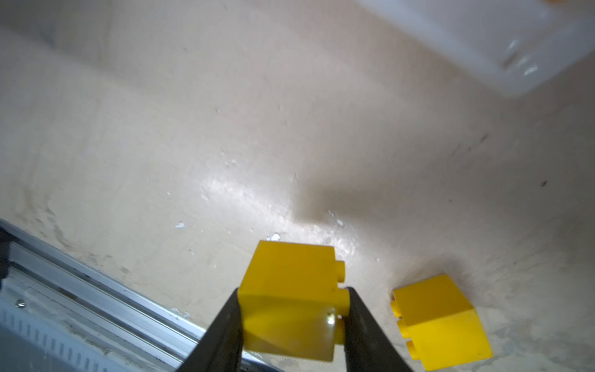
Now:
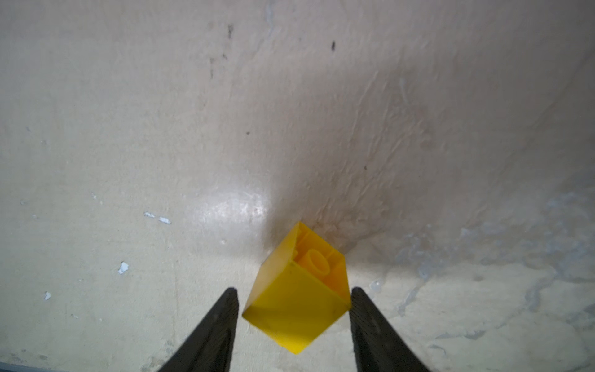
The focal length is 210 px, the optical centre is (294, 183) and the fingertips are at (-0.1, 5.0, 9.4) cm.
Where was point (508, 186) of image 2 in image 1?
out of view
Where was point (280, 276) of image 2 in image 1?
[459, 314]
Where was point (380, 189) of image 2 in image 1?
[515, 281]
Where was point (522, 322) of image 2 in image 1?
out of view
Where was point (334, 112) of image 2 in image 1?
[518, 220]
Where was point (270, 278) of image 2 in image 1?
[453, 312]
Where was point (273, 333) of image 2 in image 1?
[422, 348]
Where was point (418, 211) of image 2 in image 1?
[531, 307]
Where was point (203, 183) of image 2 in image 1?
[392, 214]
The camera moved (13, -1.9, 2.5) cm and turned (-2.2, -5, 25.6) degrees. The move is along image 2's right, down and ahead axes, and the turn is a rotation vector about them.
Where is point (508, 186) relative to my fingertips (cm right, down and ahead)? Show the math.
Match in image 1: out of view, so can't triangulate
Depth ≈ 9.4 cm
Right of the camera = (x - centre x) × depth / focal length = (508 - 294) × 9.4 / 210 = 9.6 cm
Down from the camera = (y - centre y) × depth / focal length = (186 - 183) × 9.4 / 210 = 0.1 cm
From the fingertips = (right, down, depth) - fingertips = (9.6, 0.1, 9.4) - (-0.1, 5.0, 9.4) = (9.7, -4.9, 0.0) cm
Between the fingers? no
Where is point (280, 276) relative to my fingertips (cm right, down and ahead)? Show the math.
Match in image 1: (459, 314)
Lens distortion: small
Without the rotation = (459, 314) rotated by (2.2, 5, -25.6) degrees = (530, 221)
Disparity in x = 530 - 280 = 250 px
Pixels from centre = 530 - 294 = 236 px
Depth = (focal length × move right - pixels from centre × move ahead) / disparity = (210 × 13 - 236 × 2.5) / 250 = (2730 - 590) / 250 = 2140 / 250 = 8.6 cm
Right of the camera ≈ -0.5 cm
Down from the camera ≈ 3.5 cm
From the fingertips = (right, down, depth) - fingertips = (-0.5, 3.5, 8.6) - (-0.1, 5.0, 9.4) = (-0.4, -1.5, -0.8) cm
Between the fingers? maybe
